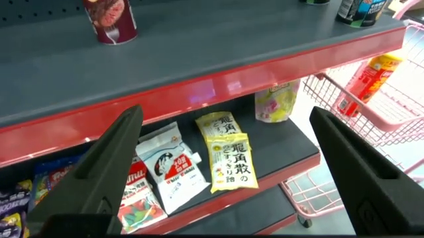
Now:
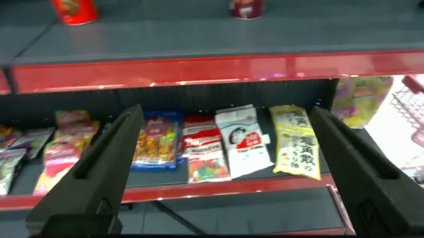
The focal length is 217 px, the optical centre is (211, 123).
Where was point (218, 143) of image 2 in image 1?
[143, 180]
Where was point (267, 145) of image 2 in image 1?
[198, 165]
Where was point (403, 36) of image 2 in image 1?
[287, 37]
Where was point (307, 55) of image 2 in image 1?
[188, 82]
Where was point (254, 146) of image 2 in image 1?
[184, 170]
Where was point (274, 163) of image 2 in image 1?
[210, 183]
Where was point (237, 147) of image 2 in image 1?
[165, 177]
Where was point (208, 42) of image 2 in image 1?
[58, 89]
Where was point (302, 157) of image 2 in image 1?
[236, 167]
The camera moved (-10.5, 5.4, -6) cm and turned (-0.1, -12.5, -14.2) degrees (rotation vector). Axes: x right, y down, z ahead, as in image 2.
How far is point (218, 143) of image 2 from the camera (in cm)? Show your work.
Match in image 1: (143, 180)
Lens distortion: small
Without the rotation = (143, 180) rotated by (0.1, 12.5, 14.2) degrees = (181, 165)
Shift in x = 181 − 218 = -37 px
Pixels from centre = 181 − 211 = -30 px
Depth = (focal length × move right − pixels from centre × move ahead) ÷ shift = (217 × (-10.5) − (-30) × (-6)) ÷ (-37) = (-2278.5 − 180) ÷ (-37) = -2458.5 ÷ (-37) = 66.4 cm
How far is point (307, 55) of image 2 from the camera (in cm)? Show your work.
Match in image 1: (188, 82)
Lens distortion: small
Without the rotation = (188, 82) rotated by (0.1, 12.5, 14.2) degrees = (246, 83)
Shift in x = 246 − 307 = -61 px
Pixels from centre = 246 − 211 = 35 px
Depth = (focal length × move right − pixels from centre × move ahead) ÷ shift = (217 × (-10.5) − 35 × (-6)) ÷ (-61) = (-2278.5 − (-210)) ÷ (-61) = -2068.5 ÷ (-61) = 33.9 cm
